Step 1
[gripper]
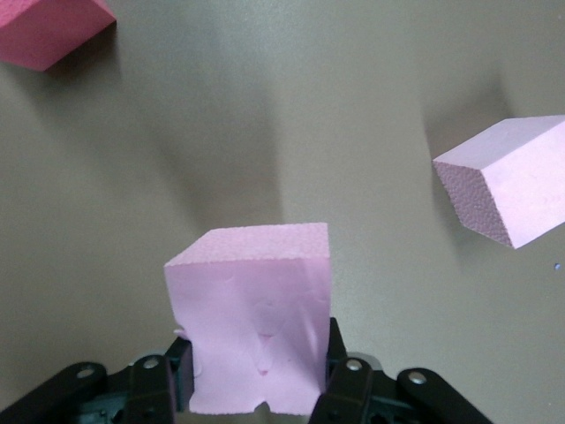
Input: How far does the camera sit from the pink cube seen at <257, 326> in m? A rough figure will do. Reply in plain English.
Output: Seen from the camera, the pink cube seen at <257, 326> lies at a depth of 0.12 m.
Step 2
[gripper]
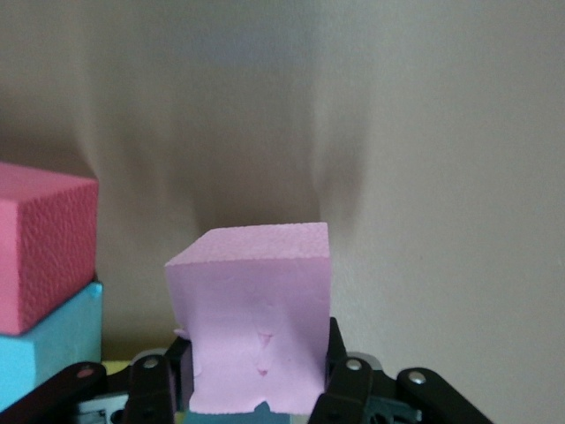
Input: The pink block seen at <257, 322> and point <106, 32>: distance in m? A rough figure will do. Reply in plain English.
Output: In the real scene, the pink block seen at <257, 322> and point <106, 32> are separated by 0.16 m, point to point.
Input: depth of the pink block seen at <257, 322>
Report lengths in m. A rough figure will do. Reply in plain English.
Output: From the lens, the pink block seen at <257, 322> is about 0.12 m away.
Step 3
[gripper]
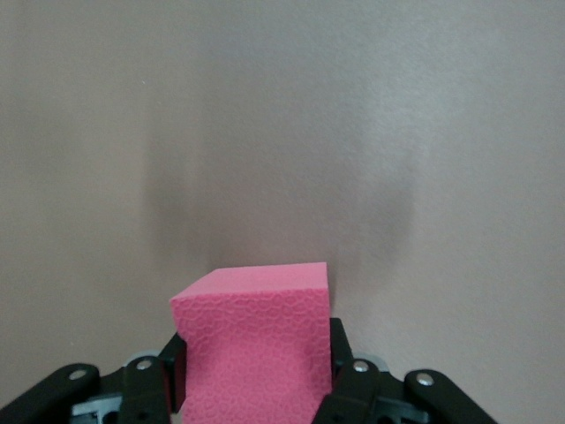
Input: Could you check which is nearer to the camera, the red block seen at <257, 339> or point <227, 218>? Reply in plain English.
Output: The nearer to the camera, of the red block seen at <257, 339> and point <227, 218>, is the red block seen at <257, 339>.
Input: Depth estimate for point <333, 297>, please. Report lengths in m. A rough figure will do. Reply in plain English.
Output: The z-distance from the camera to point <333, 297> is 0.18 m.
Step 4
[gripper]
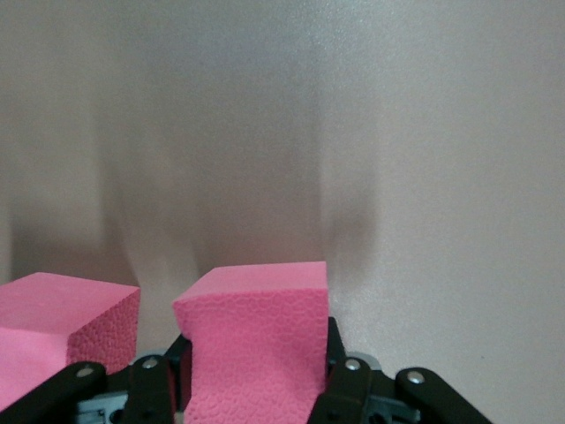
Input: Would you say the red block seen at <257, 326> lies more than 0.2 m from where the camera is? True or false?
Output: false
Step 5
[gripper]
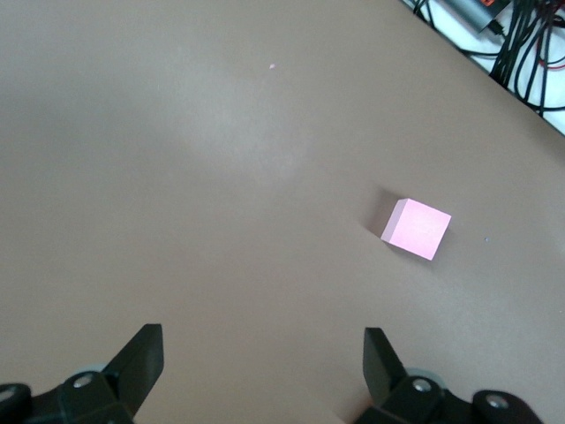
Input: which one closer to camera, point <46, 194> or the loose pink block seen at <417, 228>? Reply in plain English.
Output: Of point <46, 194> and the loose pink block seen at <417, 228>, nearest the camera position is the loose pink block seen at <417, 228>.
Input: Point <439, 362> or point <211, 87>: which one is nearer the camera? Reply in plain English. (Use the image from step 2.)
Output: Of point <211, 87> and point <439, 362>, the one nearer the lens is point <211, 87>.
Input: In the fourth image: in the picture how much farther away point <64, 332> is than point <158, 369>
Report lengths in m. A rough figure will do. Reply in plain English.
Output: Compared with point <158, 369>, point <64, 332> is farther from the lens by 0.02 m.
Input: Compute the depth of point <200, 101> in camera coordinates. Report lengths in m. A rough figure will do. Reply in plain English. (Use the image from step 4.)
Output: The distance between the camera and point <200, 101> comes out to 0.18 m.
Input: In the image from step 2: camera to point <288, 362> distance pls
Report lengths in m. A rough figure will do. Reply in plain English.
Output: The depth of point <288, 362> is 0.12 m.
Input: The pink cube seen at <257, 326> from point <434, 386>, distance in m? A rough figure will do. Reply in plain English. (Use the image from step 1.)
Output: The pink cube seen at <257, 326> and point <434, 386> sit about 0.06 m from each other.
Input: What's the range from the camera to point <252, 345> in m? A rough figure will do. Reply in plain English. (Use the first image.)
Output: Point <252, 345> sits 0.12 m from the camera.
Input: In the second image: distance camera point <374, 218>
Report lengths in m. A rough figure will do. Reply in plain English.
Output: The estimated depth of point <374, 218> from the camera is 0.19 m.
